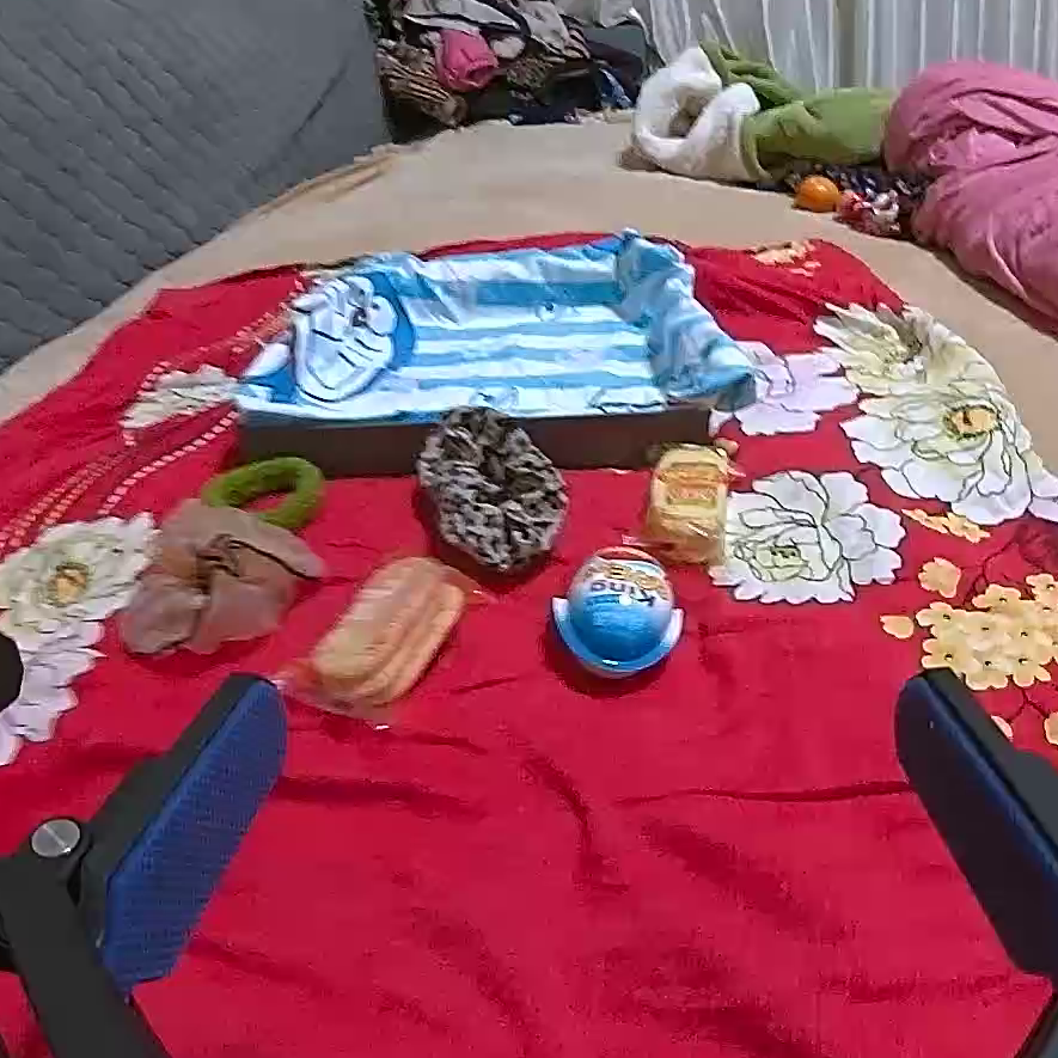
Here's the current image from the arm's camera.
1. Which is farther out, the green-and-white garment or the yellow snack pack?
Looks like the green-and-white garment.
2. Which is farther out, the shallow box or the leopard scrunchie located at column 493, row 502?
Looks like the shallow box.
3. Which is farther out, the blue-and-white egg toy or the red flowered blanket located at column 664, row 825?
Looks like the blue-and-white egg toy.
